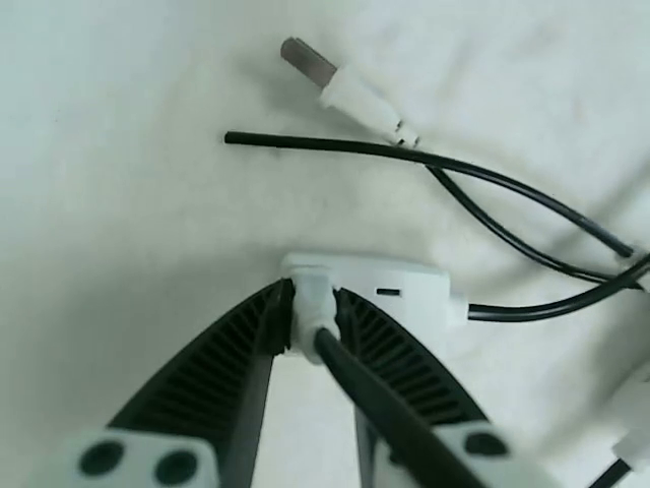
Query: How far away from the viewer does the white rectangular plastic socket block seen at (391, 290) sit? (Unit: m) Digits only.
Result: 0.158
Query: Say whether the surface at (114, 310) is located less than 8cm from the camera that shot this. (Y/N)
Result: N.
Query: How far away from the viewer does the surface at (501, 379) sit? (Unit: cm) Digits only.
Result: 17.0
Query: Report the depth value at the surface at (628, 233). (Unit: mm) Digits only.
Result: 169
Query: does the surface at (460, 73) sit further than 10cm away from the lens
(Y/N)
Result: Y.
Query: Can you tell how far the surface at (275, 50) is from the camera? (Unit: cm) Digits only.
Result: 15.6
